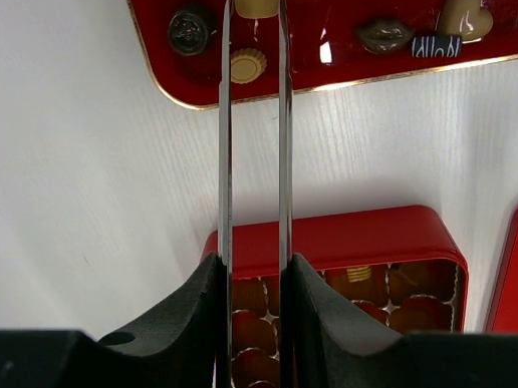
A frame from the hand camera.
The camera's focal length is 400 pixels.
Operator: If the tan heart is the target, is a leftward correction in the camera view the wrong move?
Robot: yes
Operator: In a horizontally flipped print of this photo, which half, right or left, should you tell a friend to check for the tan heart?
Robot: left
